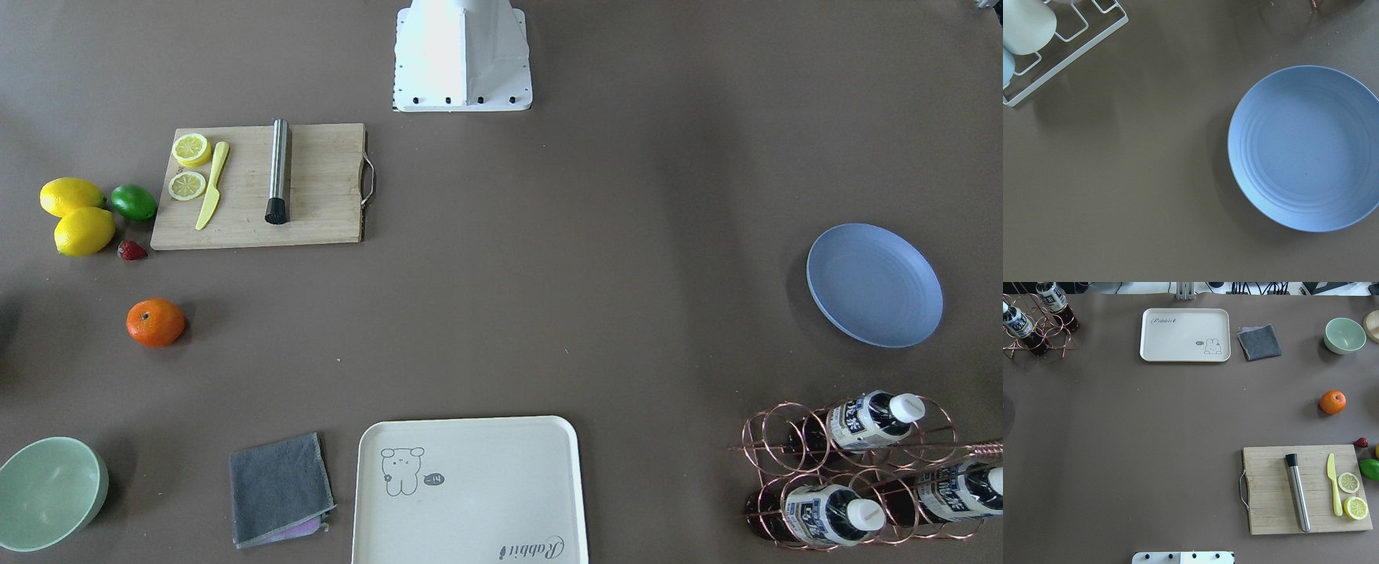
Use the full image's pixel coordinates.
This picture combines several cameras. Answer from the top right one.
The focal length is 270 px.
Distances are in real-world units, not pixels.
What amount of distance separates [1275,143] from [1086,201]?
0.932 ft

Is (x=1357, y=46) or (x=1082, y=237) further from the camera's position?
(x=1357, y=46)

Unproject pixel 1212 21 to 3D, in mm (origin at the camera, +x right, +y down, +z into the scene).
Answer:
(34, -187, 423)

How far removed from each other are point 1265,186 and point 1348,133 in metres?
0.143

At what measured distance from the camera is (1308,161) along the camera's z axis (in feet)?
1.274

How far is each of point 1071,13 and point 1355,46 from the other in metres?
0.441

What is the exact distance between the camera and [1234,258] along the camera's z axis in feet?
1.234

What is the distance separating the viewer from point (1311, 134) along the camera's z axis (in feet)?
1.291

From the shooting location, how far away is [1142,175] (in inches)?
15.56

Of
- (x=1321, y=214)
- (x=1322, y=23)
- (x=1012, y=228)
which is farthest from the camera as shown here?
(x=1322, y=23)

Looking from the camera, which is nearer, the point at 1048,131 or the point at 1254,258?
the point at 1254,258

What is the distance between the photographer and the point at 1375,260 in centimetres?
36.9

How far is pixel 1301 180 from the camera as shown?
0.384 metres

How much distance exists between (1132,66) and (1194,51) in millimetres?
97

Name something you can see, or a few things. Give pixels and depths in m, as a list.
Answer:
- plate [1305,149]: 0.391 m

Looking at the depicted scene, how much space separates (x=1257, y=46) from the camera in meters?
0.416

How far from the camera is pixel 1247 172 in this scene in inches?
14.95

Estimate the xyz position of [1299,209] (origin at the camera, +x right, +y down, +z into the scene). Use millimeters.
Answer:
(149, 91, 373)
